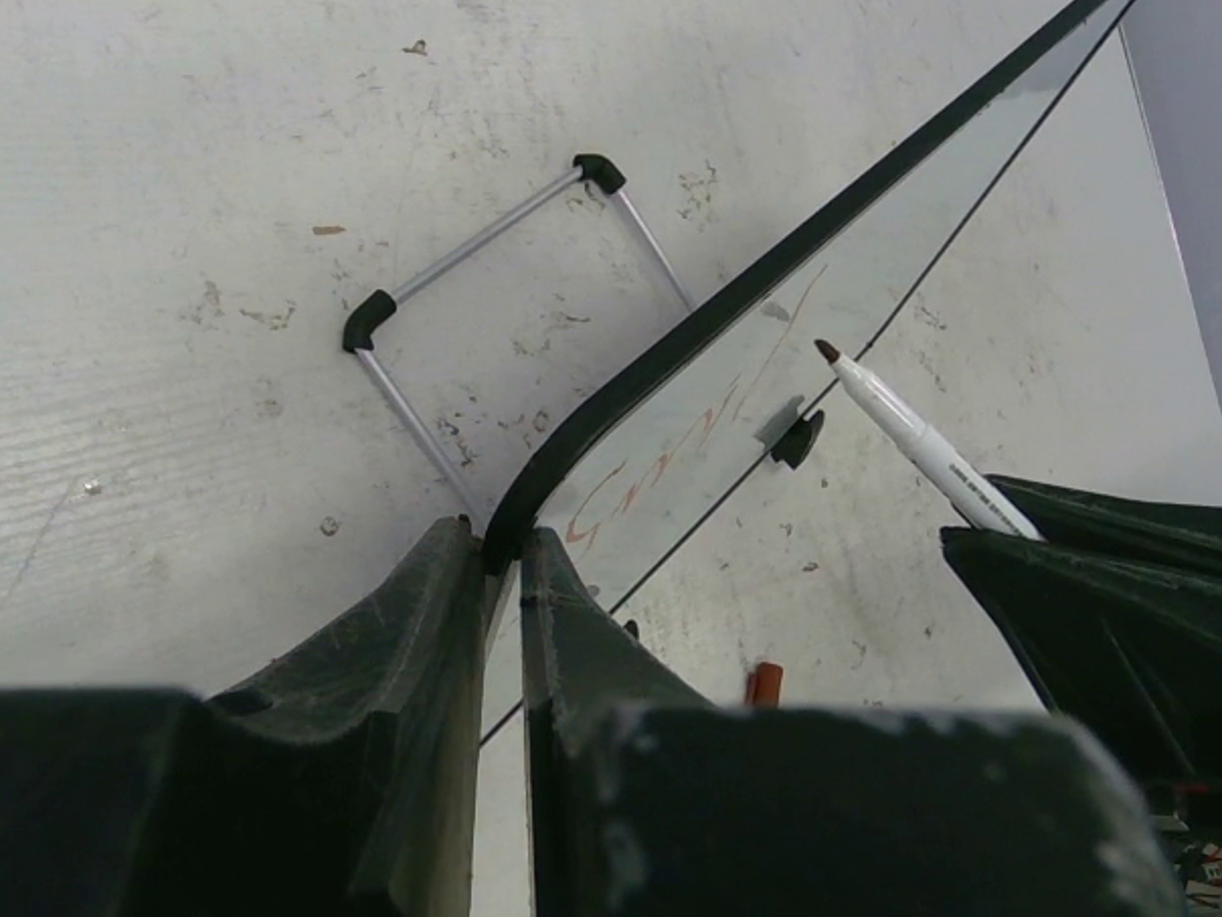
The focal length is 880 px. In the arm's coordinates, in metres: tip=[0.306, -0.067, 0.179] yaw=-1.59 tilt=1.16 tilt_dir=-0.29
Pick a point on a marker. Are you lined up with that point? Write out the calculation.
Marker: at (923, 446)
Where the gripper would land if it went straight down: (249, 574)
Gap right in the image ≈ 0.124 m
Gap up in the image ≈ 0.030 m
Image right, in the arm's axes = (cos(yaw), sin(yaw)) = (cos(-1.59), sin(-1.59)) = (-0.019, -1.000)
Image up, in the arm's axes = (-sin(yaw), cos(yaw)) = (1.000, -0.019)
Move = gap right × image right + gap up × image up = 0.124 × (-0.019, -1.000) + 0.030 × (1.000, -0.019) = (0.028, -0.125) m
Target = tip + move = (0.306, -0.067) + (0.028, -0.125) = (0.334, -0.192) m
Length of the move = √(0.028² + (-0.125)²) = 0.128 m
Lined up (within 0.02 m)? 0.128 ≥ 0.02, so no
